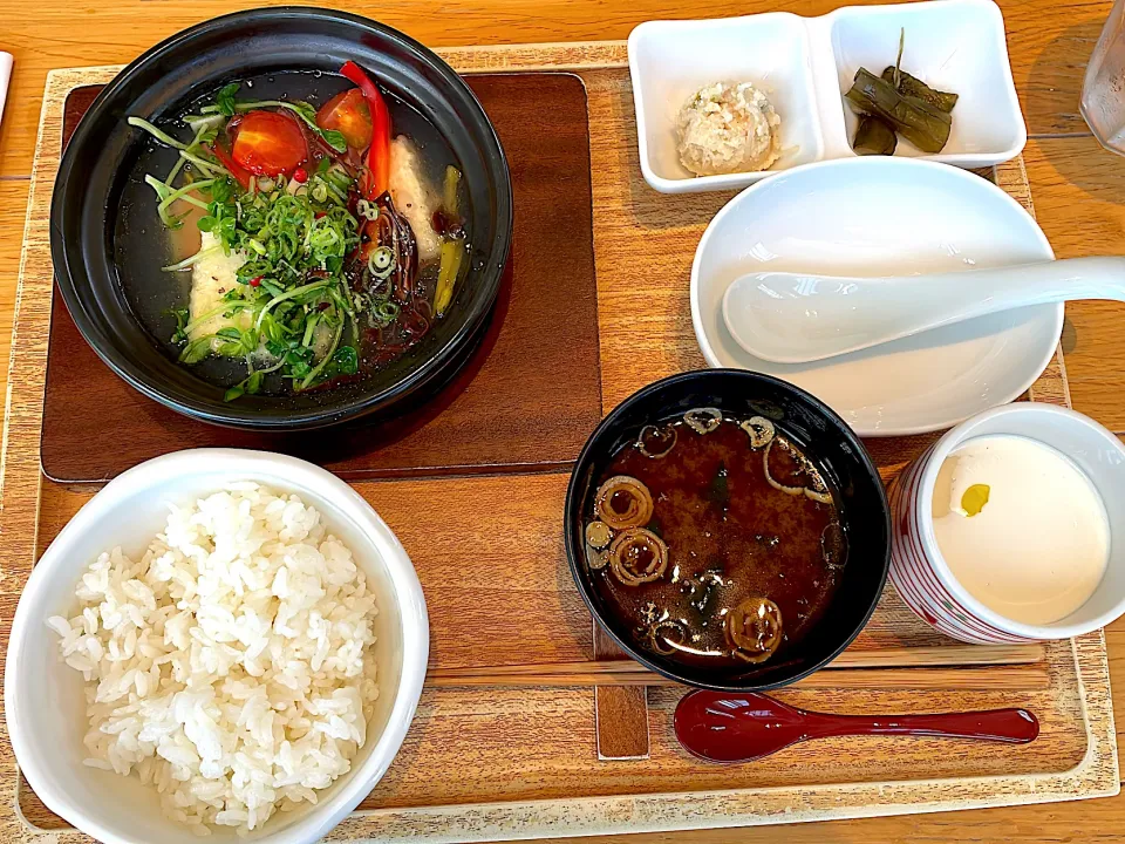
Q1. how long is the red bell pepper slice at (377, 131)
A1. 50 millimetres

Q2. how long is the red lacquer spoon at (791, 723)
A2. 126 millimetres

Q3. What's the minimum gripper opening that fits around the white ceramic bowl at (884, 244)?
A3. 139 millimetres

Q4. I'm curious how wide the cherry tomato at (268, 143) is.
A4. 24 millimetres

Q5. How much is the distance from the white rice bowl at (226, 658) to the red bell pepper slice at (377, 131)?
A5. 203 millimetres

